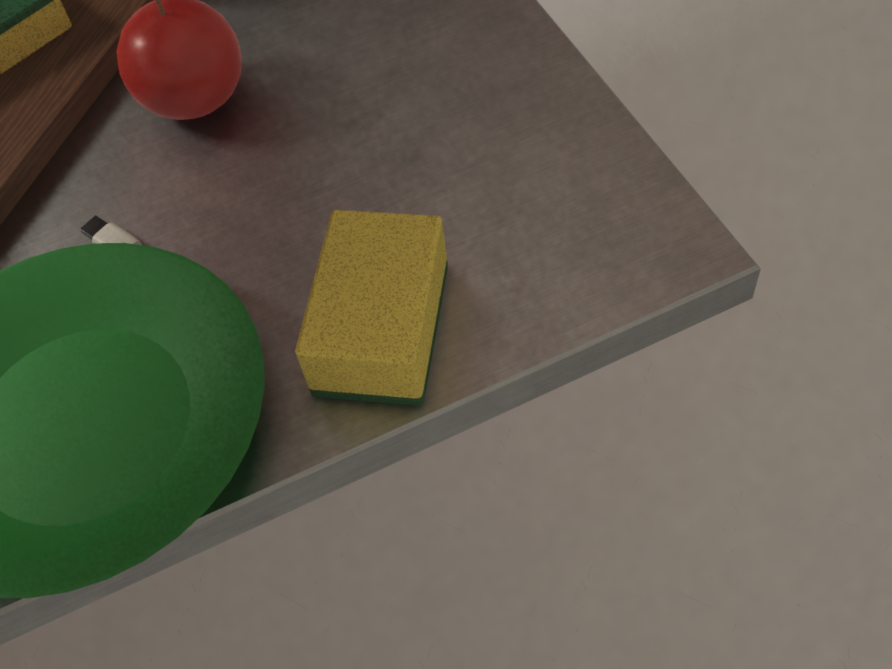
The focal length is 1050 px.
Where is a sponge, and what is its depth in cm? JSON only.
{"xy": [374, 308], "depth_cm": 49.0}
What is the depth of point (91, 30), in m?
0.654
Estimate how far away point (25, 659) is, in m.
1.125
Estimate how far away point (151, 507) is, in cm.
47.8
